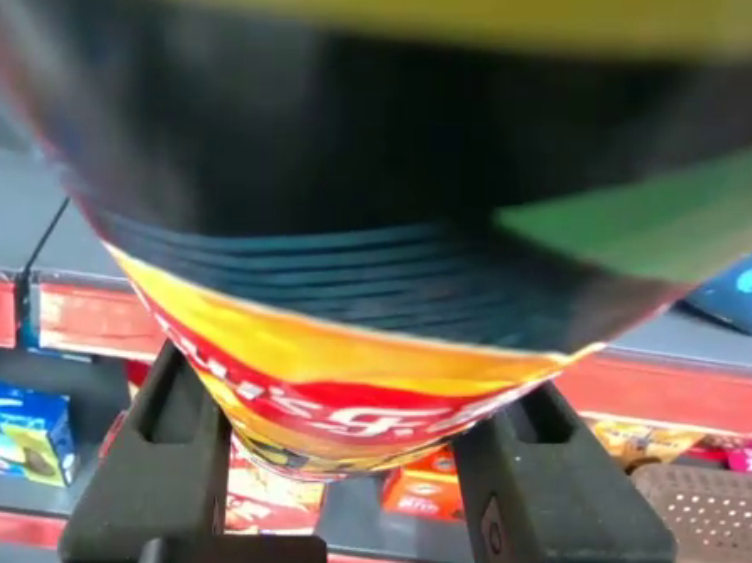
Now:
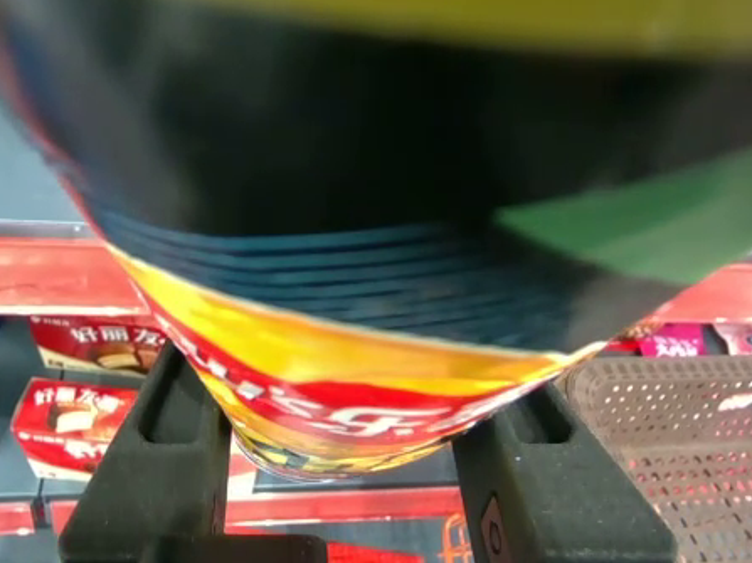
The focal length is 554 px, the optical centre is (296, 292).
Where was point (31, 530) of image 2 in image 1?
hidden
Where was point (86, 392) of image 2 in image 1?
hidden
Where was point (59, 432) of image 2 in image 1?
hidden
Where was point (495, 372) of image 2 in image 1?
on the gripper
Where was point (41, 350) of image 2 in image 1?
[131, 385]
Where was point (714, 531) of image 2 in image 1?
out of view
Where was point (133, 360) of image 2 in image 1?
hidden
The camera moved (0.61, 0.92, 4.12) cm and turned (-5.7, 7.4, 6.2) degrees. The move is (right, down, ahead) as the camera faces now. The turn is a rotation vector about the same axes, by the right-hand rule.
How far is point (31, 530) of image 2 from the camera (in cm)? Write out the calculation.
Match in image 1: hidden, so can't triangulate
Depth ≈ 57.4 cm
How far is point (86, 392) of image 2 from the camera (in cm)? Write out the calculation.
Match in image 1: hidden, so can't triangulate
Depth ≈ 53.7 cm
